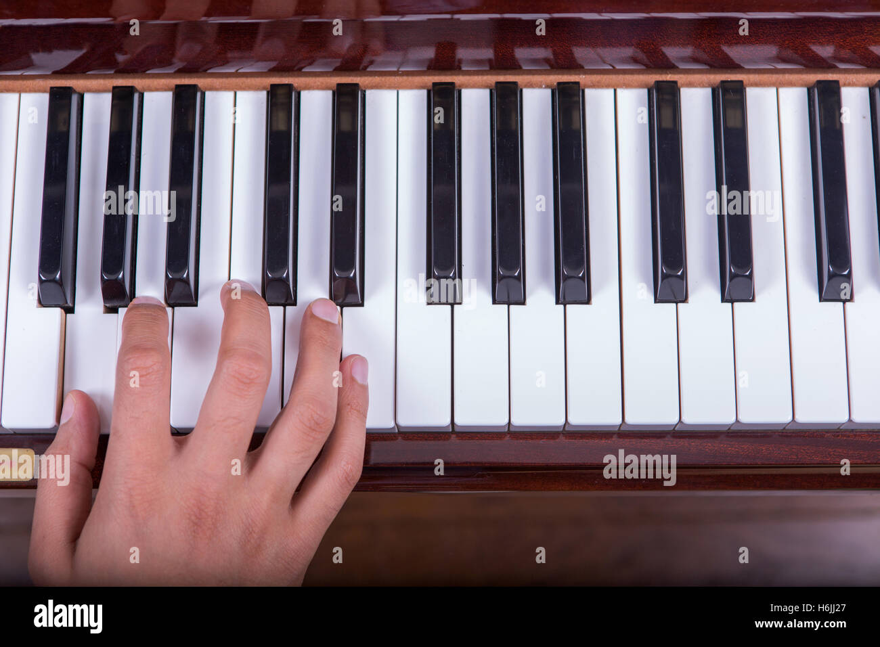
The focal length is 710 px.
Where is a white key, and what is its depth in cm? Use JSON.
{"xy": [604, 285], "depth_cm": 30.1}
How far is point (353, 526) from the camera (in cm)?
34.6
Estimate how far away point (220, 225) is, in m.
0.306
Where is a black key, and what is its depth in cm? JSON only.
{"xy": [60, 199], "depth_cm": 30.1}
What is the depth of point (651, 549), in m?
0.341
